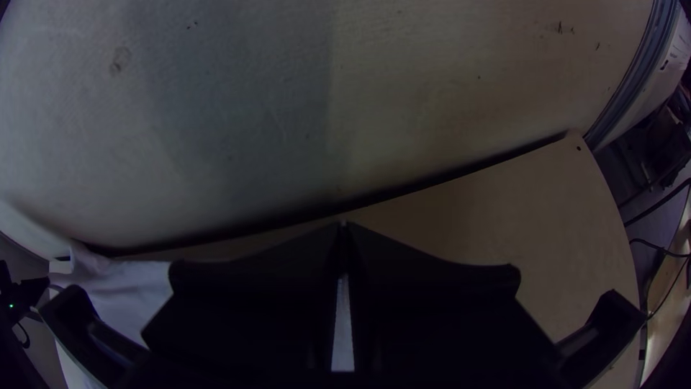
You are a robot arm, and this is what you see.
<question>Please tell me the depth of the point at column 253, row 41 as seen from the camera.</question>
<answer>It's roughly 89 millimeters from the lens.</answer>
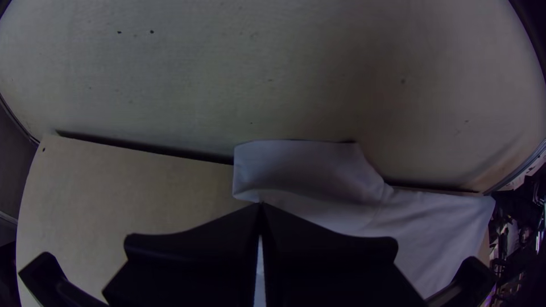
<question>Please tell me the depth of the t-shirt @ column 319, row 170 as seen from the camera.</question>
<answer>It's roughly 195 millimeters from the lens.</answer>
